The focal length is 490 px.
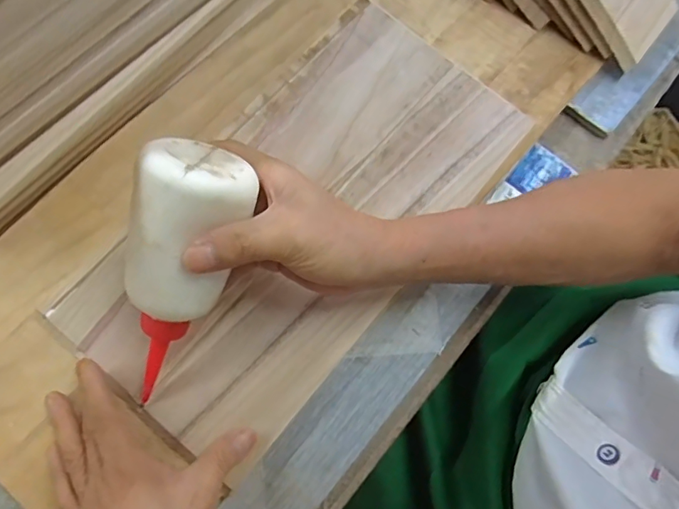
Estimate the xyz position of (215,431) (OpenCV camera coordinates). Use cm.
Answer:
(-8.5, 12.1, 32.9)

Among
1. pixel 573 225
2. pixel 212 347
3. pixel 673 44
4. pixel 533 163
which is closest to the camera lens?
pixel 573 225

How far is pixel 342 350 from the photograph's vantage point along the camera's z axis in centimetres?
36.0

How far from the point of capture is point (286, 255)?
0.861 feet

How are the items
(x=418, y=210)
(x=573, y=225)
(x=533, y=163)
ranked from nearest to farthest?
(x=573, y=225) → (x=418, y=210) → (x=533, y=163)

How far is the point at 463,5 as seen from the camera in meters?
0.473

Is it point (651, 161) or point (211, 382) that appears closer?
point (211, 382)

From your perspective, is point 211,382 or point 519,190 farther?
point 519,190

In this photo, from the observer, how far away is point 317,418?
13.96 inches

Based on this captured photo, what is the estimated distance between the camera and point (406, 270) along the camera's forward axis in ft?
0.985

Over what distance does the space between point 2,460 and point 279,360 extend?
7.73 inches

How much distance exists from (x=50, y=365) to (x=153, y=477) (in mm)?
124

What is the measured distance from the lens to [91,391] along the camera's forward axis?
30.4 cm

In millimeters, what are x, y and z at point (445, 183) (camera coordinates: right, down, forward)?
(85, -57, 405)

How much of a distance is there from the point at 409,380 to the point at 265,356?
0.111 metres

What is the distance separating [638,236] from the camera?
31.1 centimetres

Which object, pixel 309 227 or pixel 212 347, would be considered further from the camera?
pixel 212 347

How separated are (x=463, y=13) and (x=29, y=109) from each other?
372 mm

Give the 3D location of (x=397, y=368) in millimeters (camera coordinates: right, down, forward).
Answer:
(44, 87, 374)

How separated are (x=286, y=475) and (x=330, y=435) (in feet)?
0.136

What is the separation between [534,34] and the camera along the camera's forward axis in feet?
1.540

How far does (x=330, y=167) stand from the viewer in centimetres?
39.9

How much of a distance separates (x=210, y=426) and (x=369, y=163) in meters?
0.233
